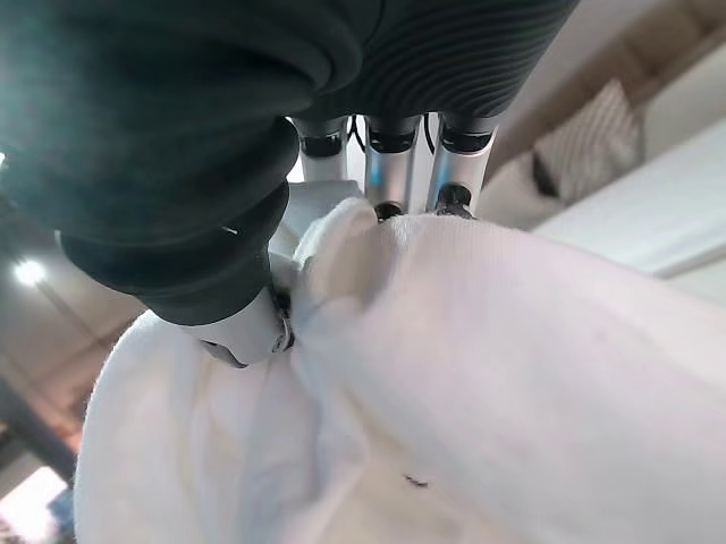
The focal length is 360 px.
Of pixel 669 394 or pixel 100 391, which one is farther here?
pixel 100 391

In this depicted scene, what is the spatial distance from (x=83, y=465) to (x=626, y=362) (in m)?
0.14

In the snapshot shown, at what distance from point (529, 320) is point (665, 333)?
0.112 ft

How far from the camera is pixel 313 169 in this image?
13.3cm

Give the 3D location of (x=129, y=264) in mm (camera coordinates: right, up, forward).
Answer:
(-36, 4, 60)

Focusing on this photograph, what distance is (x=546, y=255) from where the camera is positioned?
0.291 feet

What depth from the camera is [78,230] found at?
5.3 centimetres

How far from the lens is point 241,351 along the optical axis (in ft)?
0.29

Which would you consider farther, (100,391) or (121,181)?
(100,391)

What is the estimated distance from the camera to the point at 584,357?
0.269 feet

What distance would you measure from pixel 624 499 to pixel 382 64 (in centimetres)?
10.8

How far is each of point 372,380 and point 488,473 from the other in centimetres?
3.3

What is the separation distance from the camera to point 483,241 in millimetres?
88

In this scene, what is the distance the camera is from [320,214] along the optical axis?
0.407 feet

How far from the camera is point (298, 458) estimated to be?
91mm

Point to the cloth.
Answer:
(454,375)

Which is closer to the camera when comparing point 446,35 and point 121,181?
point 121,181

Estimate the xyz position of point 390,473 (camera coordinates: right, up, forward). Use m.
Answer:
(0.011, -0.045, 0.088)
